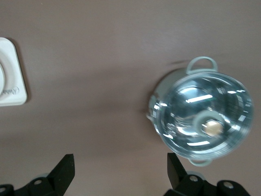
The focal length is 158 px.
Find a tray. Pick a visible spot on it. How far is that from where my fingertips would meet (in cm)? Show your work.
Where the fingertips would meet: at (120, 156), depth ≈ 16.4 cm
Tray: at (10, 82), depth ≈ 53.6 cm
Ahead = object depth - fingertip depth = 53.6 - 16.4 = 37.2 cm
Right of the fingertips ≈ -40.5 cm
Down from the fingertips ≈ -11.7 cm
Total distance = sqrt(ahead^2 + right^2 + down^2) = sqrt(37.2^2 + (-40.5)^2 + (-11.7)^2) = 56.2 cm
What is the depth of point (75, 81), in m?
0.53
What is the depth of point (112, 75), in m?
0.52
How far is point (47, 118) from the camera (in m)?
0.57
